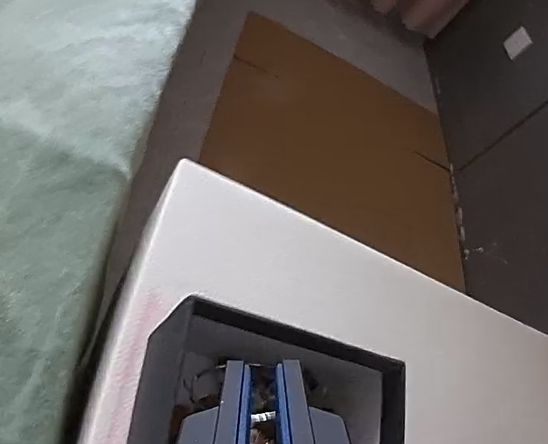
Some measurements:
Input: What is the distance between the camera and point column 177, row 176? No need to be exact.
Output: 10 inches
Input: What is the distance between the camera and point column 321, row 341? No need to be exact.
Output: 7 inches
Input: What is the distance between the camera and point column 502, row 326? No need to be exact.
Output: 13 inches
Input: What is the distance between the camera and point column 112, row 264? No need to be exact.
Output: 9 inches
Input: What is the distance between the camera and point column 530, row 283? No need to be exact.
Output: 33 inches
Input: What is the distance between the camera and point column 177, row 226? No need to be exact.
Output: 9 inches
